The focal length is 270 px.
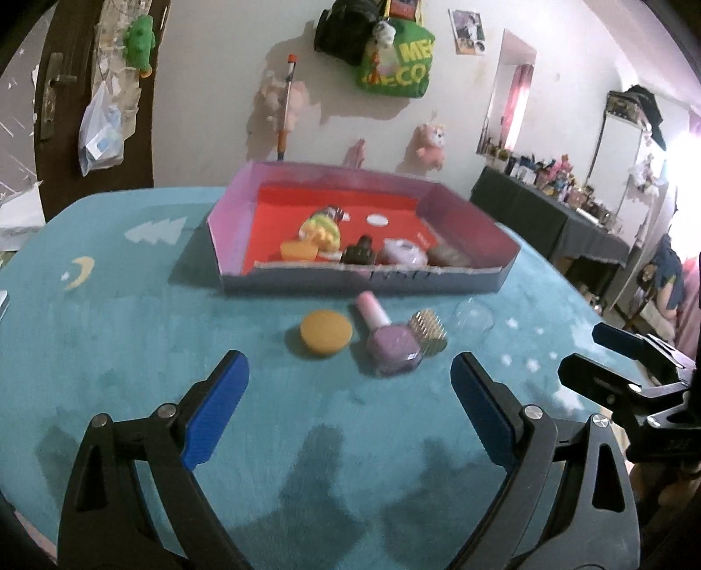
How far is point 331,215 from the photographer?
33.2 cm

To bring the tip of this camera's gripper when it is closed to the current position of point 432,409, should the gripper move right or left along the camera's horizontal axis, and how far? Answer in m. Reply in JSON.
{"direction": "right", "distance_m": 0.059}

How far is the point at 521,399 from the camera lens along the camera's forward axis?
0.577 feet

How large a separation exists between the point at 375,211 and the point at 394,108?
3.391 ft

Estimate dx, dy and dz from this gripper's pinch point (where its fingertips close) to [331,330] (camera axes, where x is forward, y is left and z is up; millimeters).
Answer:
(61, 12, -2)

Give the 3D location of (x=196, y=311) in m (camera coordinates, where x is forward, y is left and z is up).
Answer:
(0.199, 0.125, -0.026)

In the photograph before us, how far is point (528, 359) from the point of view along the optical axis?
21.4 cm

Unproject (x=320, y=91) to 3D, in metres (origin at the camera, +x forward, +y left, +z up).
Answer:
(1.024, 0.124, 0.866)

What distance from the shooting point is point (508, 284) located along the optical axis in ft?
1.067

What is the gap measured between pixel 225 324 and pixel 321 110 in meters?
1.212

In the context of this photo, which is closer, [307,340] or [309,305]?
[307,340]

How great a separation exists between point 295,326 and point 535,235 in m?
1.270

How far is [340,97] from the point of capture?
105.8 centimetres

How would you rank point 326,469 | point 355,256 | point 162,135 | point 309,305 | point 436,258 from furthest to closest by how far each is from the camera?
1. point 162,135
2. point 436,258
3. point 355,256
4. point 309,305
5. point 326,469

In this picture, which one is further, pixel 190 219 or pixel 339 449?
pixel 190 219

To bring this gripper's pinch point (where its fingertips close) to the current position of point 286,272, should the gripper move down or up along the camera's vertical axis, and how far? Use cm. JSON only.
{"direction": "up", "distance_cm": 4.1}

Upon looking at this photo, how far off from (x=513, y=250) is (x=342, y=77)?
1172 millimetres

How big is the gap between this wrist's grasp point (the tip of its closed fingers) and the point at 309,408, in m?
0.056

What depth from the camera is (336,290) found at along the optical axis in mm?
242

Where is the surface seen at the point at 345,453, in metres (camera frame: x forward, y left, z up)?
(0.133, 0.001, -0.100)

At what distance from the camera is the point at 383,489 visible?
4.58 inches

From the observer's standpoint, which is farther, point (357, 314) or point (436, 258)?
point (436, 258)

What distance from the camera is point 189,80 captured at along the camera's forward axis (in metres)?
0.833

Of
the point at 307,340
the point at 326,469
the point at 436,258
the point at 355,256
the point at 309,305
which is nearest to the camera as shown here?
the point at 326,469

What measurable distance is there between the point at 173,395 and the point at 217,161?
1.296 metres

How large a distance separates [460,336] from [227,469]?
0.699 ft

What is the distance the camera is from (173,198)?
37.3 centimetres
